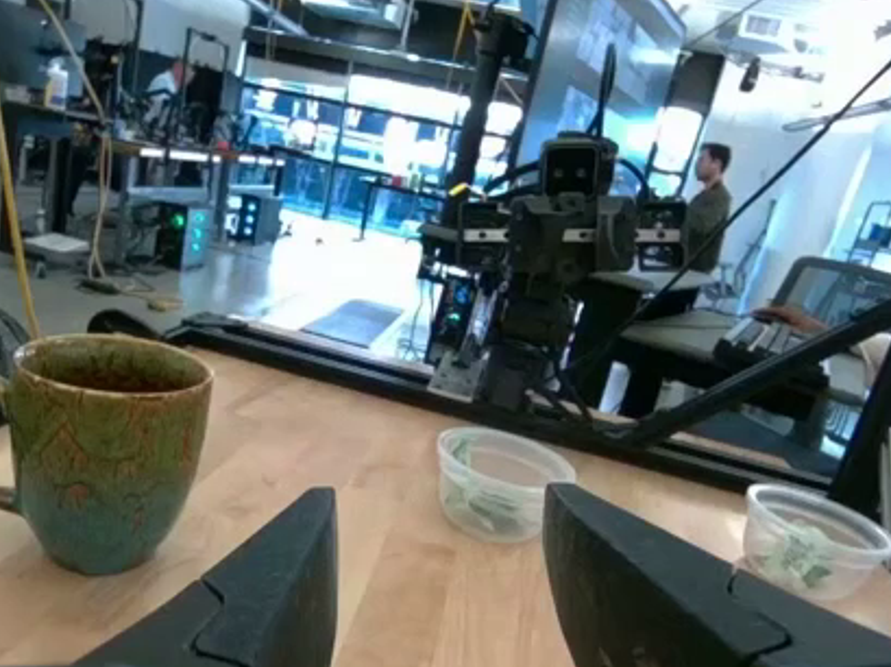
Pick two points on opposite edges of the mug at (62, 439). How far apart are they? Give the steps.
Actual size ≈ 12.0 cm
Opposite edges: (12, 511), (134, 338)
Size in the image = sqrt((134 - 12)^2 + (511 - 338)^2) = 212 px
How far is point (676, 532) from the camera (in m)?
0.609
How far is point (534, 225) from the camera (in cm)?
57.3
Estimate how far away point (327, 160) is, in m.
5.405
